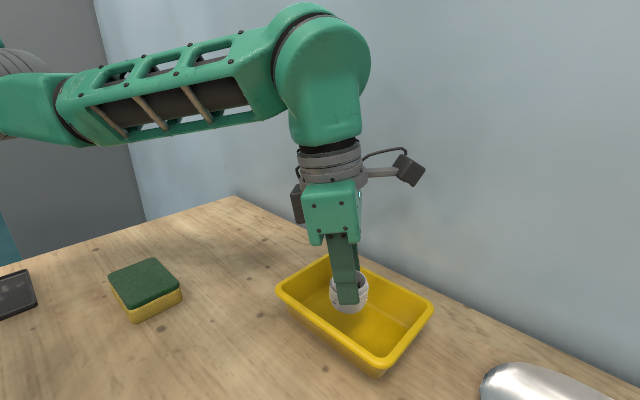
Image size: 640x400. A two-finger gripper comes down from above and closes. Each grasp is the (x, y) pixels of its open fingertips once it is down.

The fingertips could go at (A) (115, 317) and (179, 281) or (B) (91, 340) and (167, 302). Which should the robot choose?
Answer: A

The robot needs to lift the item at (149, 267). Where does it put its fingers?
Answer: [[115, 314], [183, 287]]

